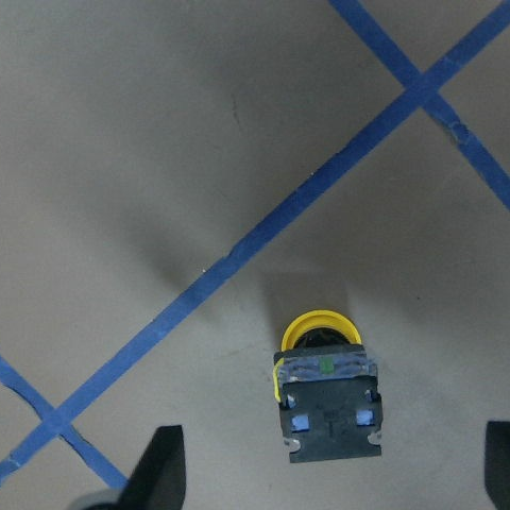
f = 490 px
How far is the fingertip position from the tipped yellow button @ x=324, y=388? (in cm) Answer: 1.5
